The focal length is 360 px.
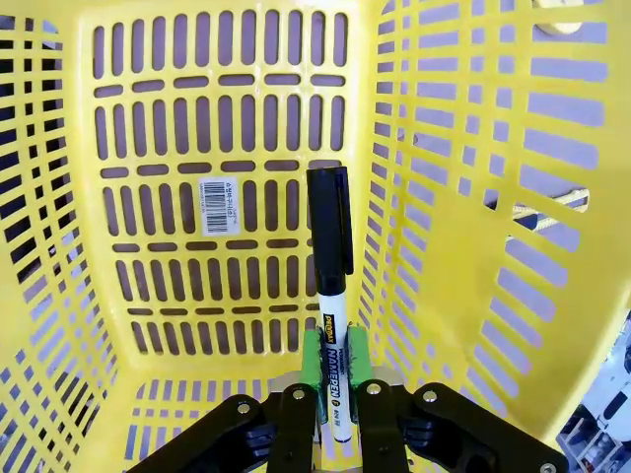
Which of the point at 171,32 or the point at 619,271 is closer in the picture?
the point at 619,271

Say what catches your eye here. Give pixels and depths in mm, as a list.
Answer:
- white marker [330, 286]: 130 mm

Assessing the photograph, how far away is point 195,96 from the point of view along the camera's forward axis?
0.638 feet

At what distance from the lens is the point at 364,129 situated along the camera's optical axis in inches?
8.51

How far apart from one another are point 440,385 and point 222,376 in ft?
0.703

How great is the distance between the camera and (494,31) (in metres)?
0.099

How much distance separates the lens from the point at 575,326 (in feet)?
0.271

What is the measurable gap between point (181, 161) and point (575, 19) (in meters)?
0.212

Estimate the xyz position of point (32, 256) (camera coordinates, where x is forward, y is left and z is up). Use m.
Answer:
(0.150, 0.152, -0.009)

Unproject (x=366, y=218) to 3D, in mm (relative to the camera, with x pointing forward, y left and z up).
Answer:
(233, -34, 14)

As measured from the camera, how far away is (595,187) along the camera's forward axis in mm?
73

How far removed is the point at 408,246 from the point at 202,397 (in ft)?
0.634

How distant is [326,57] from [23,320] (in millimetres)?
229

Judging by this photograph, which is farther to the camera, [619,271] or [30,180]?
[30,180]

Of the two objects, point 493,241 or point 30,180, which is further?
point 30,180

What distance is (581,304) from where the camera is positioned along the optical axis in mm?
81

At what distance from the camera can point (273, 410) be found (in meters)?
0.101

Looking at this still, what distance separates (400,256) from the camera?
0.624 feet
